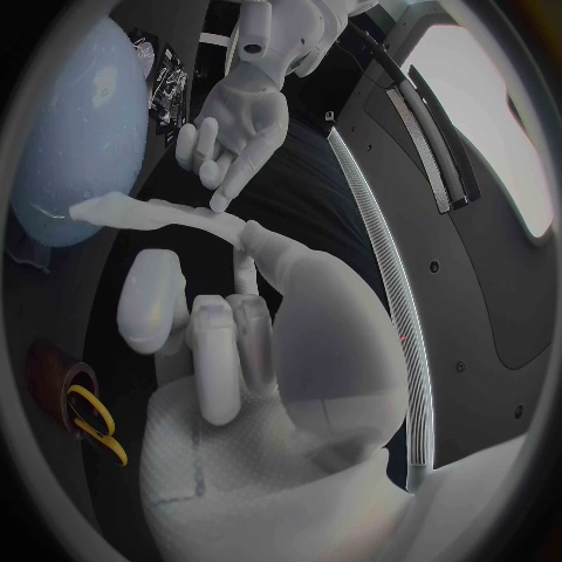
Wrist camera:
Tell me by how much the spot at pixel (350, 180) is farther from the camera than the spot at pixel (397, 302). In meters, please. Return JSON.
=> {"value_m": 0.71}
Can you measure the spot at pixel (350, 180) to the spot at pixel (297, 228) (meters)? Return JSON.
=> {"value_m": 1.52}
What's the range from the camera to the spot at pixel (297, 228) (meters)? Return JSON.
=> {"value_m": 1.01}
